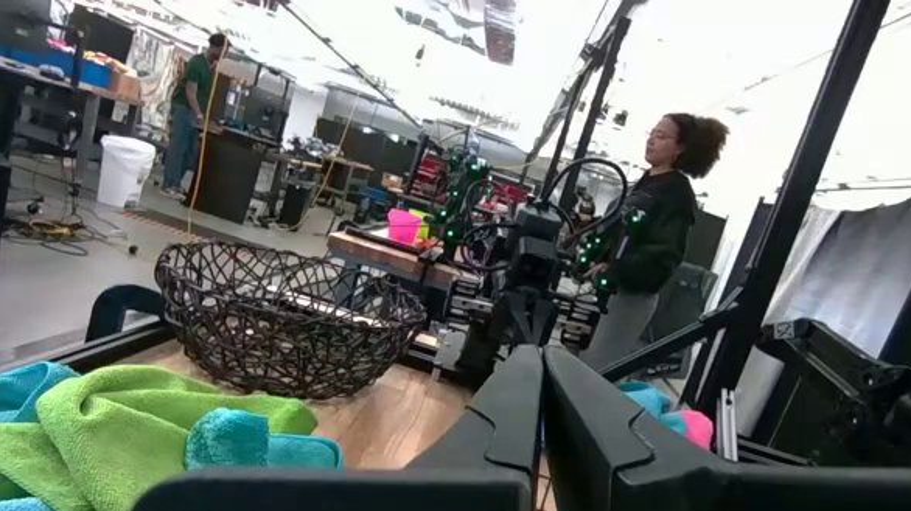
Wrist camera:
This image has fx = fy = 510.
The correct sideways move for the gripper to line up with the blue towel at [232, 441] is to the left.
Which way the blue towel at [232, 441] moves to reach the green towel at [83, 458], left or right in the image: left.
Gripper direction (vertical, image) to get away from the green towel at [83, 458]: up.
